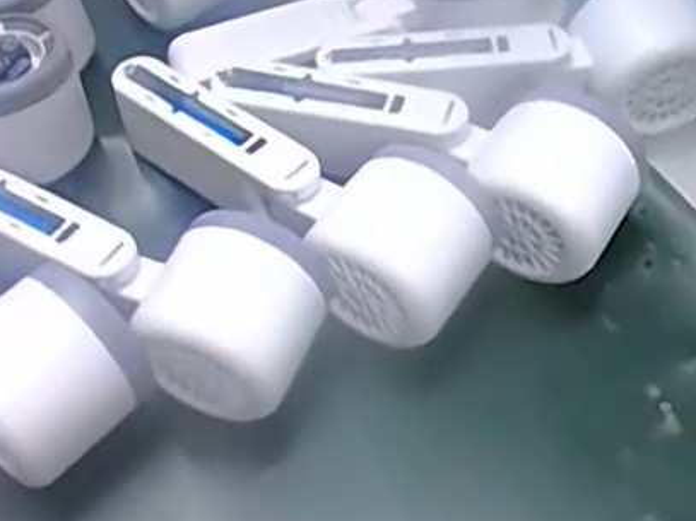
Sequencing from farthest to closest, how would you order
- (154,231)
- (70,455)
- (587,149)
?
1. (154,231)
2. (587,149)
3. (70,455)

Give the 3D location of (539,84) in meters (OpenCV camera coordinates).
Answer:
(0.076, -0.070, 0.404)

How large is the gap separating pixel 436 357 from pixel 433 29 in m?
0.139

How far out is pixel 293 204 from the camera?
14.89 inches

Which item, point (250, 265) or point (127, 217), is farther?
point (127, 217)

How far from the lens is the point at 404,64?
0.411m

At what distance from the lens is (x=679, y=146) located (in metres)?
0.431

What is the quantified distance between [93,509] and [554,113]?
220 mm

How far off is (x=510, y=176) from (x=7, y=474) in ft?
0.678

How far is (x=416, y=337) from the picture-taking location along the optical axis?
0.371m

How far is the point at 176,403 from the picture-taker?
0.360m

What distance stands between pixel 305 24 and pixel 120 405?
186mm

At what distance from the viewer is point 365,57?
41.3 centimetres

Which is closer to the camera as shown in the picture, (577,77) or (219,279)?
(219,279)

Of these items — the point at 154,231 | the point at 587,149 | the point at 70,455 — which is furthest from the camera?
the point at 154,231

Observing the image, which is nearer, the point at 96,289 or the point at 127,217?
the point at 96,289

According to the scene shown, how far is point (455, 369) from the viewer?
380 millimetres

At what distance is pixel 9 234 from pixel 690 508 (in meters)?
0.256

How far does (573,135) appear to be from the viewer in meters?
0.382

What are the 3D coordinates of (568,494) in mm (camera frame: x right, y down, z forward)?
(75, 79, 357)

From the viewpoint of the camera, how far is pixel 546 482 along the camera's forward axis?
0.359m

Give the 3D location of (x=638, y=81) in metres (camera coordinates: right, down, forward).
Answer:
(0.116, -0.071, 0.407)

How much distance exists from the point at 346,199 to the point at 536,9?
133mm
